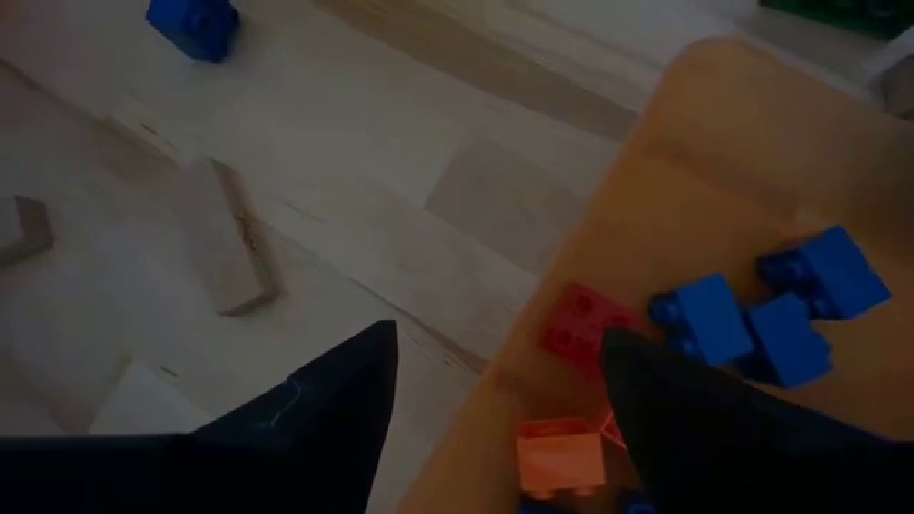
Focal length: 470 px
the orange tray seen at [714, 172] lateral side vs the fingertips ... right
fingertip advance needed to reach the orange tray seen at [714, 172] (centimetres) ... 12
